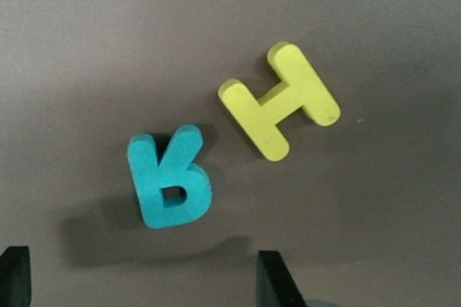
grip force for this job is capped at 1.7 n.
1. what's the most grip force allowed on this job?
the grip force can go up to 1.7 n.
2. How distant is the teal letter at x=169, y=179 from the gripper fingertips (cm)?
About 4.3 centimeters straight-line.
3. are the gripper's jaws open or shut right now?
open
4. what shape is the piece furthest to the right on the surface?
it's shaped like a capital h with rounded ends.
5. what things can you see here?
there's a teal letter and a yellow letter on a plain grey surface, plus two dark gripper tips at the bottom edge.
